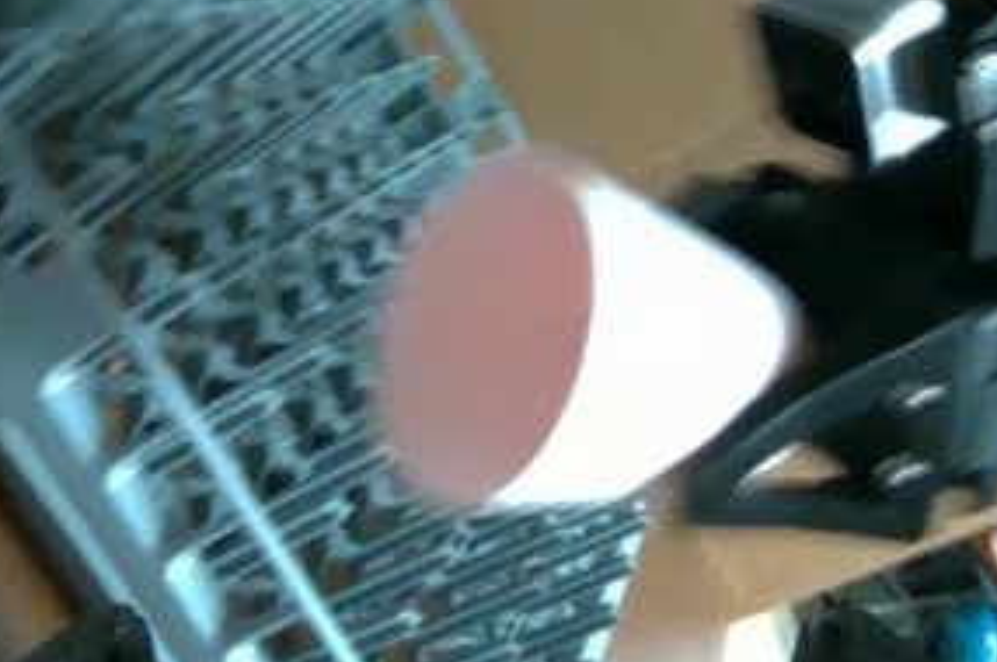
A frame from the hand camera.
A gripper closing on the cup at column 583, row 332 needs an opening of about 0.076 m.
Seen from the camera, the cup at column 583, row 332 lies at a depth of 0.218 m.
